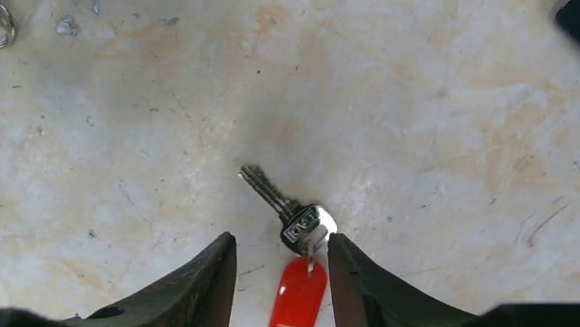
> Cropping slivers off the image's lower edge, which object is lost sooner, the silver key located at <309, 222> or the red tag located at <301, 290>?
the red tag
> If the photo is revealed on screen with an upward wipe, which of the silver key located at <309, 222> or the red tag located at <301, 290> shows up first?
the red tag
